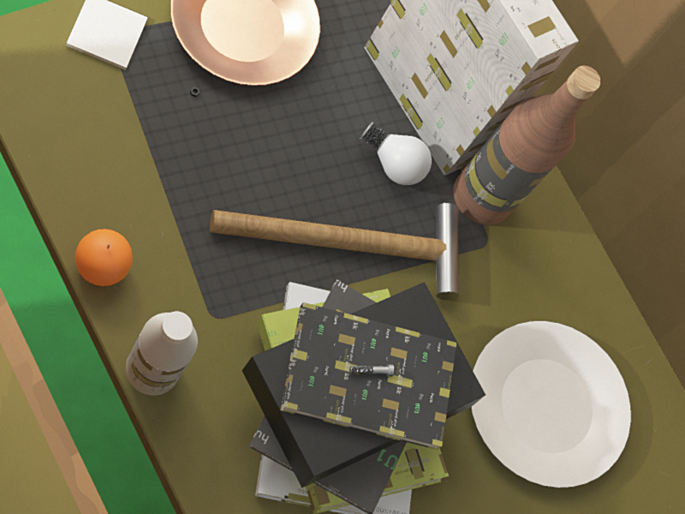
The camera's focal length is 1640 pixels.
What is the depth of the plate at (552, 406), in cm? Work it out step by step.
Real size ≈ 19.5 cm
Edge pixels: (489, 343), (611, 465)
Apparent size = √((611 - 489)² + (465 - 343)²) = 173 px
Distance = focal length · real size / apparent size = 1640 · 19.5 / 173 = 184.9 cm
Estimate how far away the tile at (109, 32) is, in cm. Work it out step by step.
Real size ≈ 7.1 cm
Edge pixels: (77, 19), (135, 43)
Apparent size = √((135 - 77)² + (43 - 19)²) = 63 px
Distance = focal length · real size / apparent size = 1640 · 7.1 / 63 = 184.8 cm
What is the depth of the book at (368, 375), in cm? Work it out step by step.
Real size ≈ 17.1 cm
Edge pixels: (291, 356), (447, 395)
Apparent size = √((447 - 291)² + (395 - 356)²) = 161 px
Distance = focal length · real size / apparent size = 1640 · 17.1 / 161 = 174.2 cm
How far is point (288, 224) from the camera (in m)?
1.843
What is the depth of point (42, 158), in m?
1.818
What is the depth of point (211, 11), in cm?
194.2
